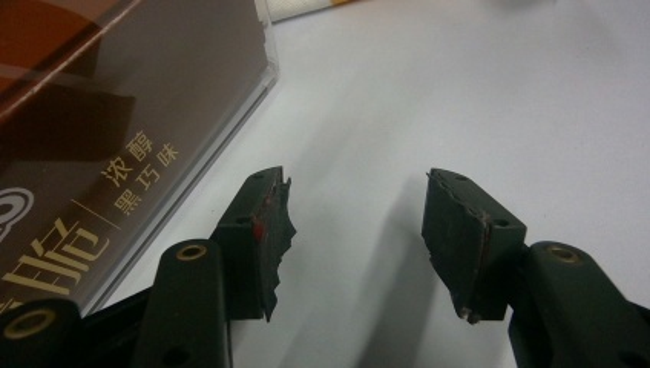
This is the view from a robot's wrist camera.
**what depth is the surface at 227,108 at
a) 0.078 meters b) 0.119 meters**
b)

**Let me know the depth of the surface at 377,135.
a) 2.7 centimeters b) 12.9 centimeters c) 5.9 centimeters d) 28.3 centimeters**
b)

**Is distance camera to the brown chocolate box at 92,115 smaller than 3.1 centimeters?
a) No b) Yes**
a)

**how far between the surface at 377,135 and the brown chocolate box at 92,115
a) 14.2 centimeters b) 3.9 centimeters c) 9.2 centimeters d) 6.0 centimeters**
c)

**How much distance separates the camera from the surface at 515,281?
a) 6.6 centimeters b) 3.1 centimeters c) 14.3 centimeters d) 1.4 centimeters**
a)

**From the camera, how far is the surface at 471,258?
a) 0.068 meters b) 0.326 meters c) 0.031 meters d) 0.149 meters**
a)

